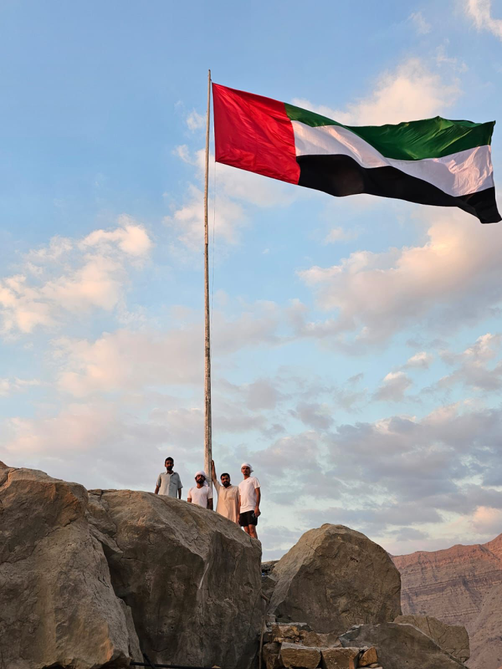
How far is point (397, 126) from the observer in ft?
64.8

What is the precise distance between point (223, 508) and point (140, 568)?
5.27m

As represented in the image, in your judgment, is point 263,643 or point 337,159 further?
point 337,159

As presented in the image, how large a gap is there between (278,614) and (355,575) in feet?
6.77

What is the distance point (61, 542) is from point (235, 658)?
3.74 meters

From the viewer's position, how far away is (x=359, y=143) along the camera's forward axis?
1873 cm

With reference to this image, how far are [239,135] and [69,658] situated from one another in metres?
13.2

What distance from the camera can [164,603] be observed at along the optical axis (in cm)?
902

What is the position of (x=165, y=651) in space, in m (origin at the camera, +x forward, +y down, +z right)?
(8.90, 4.04, -1.09)

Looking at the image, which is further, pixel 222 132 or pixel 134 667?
pixel 222 132

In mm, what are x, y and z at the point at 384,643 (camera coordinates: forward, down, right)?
(12250, 5427, 2341)

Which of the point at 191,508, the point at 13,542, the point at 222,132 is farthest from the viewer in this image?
the point at 222,132

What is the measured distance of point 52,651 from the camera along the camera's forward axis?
284 inches

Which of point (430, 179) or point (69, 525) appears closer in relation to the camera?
point (69, 525)

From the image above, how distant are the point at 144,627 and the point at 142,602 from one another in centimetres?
32

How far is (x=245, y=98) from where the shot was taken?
18.2 m

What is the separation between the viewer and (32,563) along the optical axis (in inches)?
301

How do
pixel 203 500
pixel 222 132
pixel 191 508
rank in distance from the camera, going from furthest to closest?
1. pixel 222 132
2. pixel 203 500
3. pixel 191 508

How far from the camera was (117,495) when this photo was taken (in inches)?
378

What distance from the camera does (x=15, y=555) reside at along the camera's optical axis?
25.1 ft

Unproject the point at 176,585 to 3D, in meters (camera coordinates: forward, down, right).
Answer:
(9.08, 3.27, -0.97)

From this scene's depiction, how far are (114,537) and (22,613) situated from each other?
1.77m

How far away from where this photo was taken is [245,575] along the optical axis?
35.1 ft
